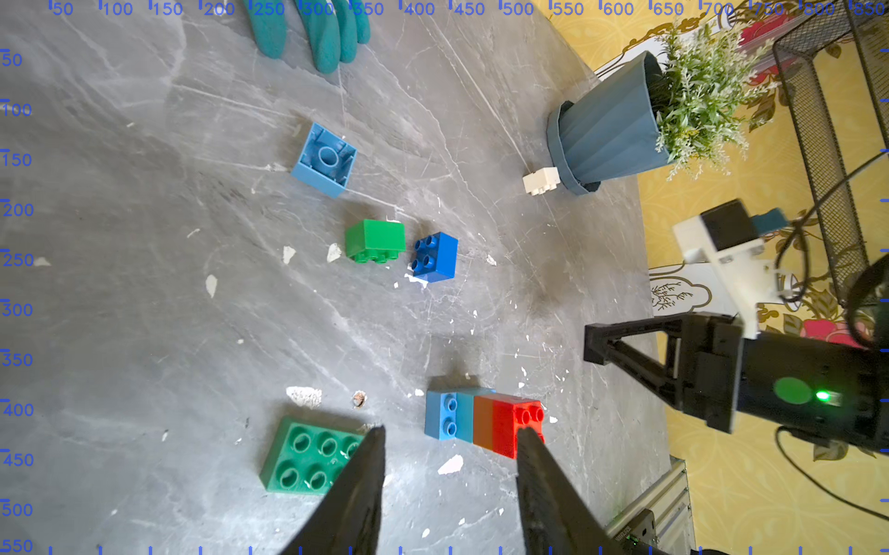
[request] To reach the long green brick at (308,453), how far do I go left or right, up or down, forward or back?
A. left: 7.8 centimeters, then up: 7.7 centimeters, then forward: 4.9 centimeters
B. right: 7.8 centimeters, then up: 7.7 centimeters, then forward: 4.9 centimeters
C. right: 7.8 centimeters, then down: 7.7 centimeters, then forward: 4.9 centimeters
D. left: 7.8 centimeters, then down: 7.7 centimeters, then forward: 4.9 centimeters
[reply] D. left: 7.8 centimeters, then down: 7.7 centimeters, then forward: 4.9 centimeters
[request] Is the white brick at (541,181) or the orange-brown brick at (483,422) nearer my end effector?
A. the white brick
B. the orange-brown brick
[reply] B. the orange-brown brick
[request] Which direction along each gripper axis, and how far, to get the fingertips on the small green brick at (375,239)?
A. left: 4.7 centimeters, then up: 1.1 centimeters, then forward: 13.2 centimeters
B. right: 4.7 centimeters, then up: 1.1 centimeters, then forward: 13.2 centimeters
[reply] A. left: 4.7 centimeters, then up: 1.1 centimeters, then forward: 13.2 centimeters
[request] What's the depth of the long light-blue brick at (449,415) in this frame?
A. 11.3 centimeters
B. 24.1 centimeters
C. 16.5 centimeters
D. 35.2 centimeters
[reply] B. 24.1 centimeters
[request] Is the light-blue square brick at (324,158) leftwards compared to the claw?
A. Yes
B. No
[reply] A. Yes
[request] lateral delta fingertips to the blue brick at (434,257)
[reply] Left: 0.9 centimeters
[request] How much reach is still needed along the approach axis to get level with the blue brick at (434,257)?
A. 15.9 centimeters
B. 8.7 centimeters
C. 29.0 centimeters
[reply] A. 15.9 centimeters
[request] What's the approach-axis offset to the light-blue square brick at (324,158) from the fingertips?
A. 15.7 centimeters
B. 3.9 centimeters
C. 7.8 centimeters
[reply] A. 15.7 centimeters
